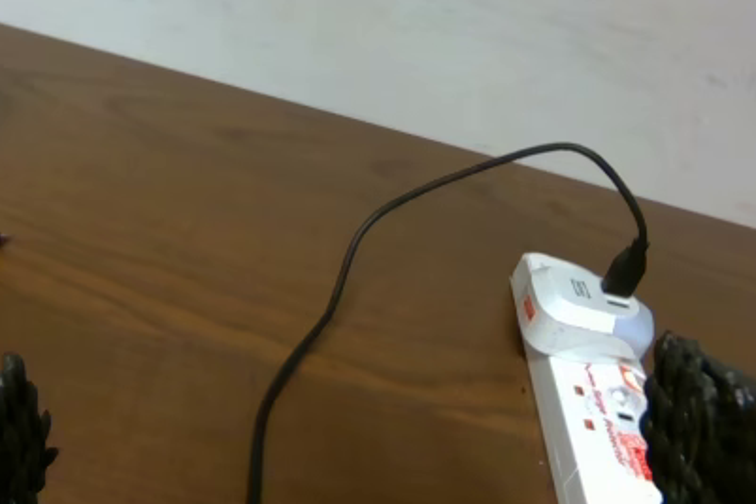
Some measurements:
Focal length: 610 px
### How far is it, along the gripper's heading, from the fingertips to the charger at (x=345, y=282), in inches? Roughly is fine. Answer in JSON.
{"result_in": 10}

